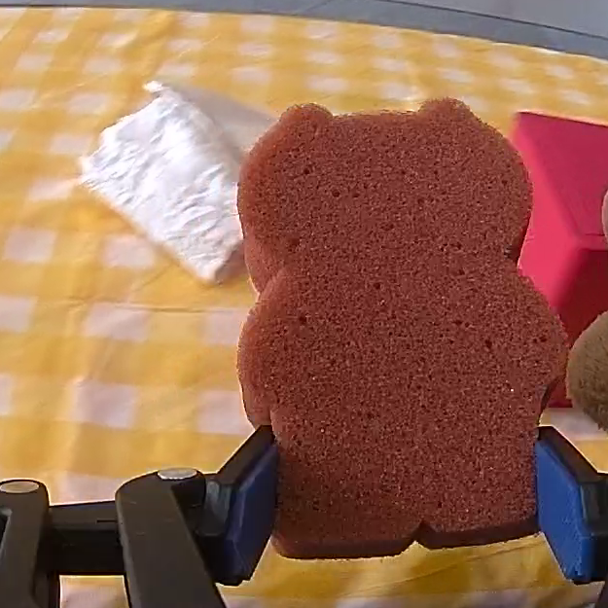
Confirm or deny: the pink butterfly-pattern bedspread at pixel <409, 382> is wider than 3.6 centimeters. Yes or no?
I can't see the pink butterfly-pattern bedspread here.

